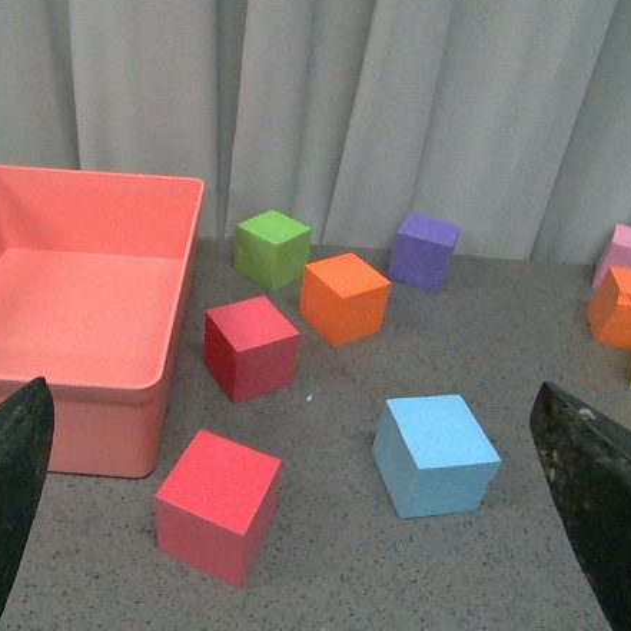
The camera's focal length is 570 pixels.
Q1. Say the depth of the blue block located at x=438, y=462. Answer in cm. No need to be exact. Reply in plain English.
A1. In camera coordinates, the blue block located at x=438, y=462 has a depth of 38 centimetres.

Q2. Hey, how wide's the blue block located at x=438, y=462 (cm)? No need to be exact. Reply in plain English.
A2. The real width of the blue block located at x=438, y=462 is roughly 8 centimetres.

